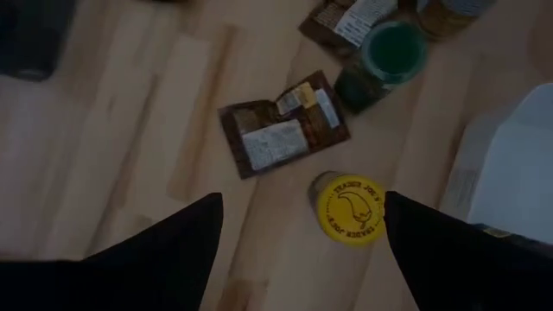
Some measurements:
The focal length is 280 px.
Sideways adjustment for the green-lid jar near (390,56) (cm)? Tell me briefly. Roughly 6.6 centimetres right for the green-lid jar near (390,56).
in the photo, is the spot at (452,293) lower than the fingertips Yes.
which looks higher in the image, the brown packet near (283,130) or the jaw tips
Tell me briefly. In the image, the brown packet near (283,130) appears higher than the jaw tips.
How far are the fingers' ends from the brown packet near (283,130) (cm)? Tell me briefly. I estimate 18.3 centimetres.
